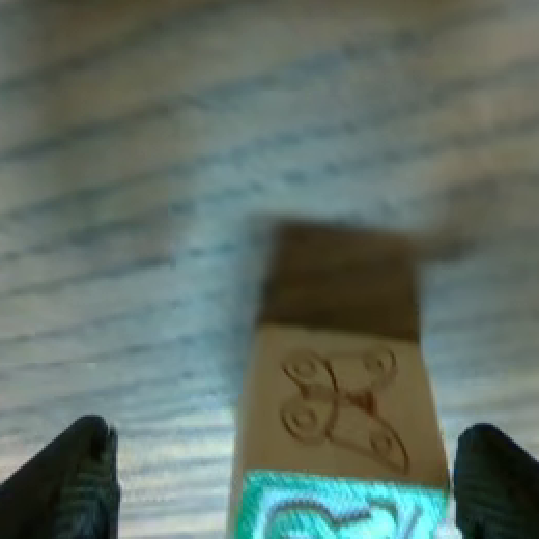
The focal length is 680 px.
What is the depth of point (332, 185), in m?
0.10
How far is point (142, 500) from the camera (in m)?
0.14
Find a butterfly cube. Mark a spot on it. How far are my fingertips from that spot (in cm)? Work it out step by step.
Where the fingertips would meet: pixel (301, 455), depth ~ 9.5 cm
Butterfly cube: pixel (338, 504), depth ~ 9.4 cm
Forward = object depth - fingertip depth = 9.4 - 9.5 = -0.1 cm
Right of the fingertips ~ 0.5 cm
Down from the fingertips ~ 0.7 cm
Straight-line distance = sqrt(forward**2 + right**2 + down**2) = sqrt((-0.1)**2 + 0.5**2 + 0.7**2) = 0.9 cm
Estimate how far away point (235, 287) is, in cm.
11.3
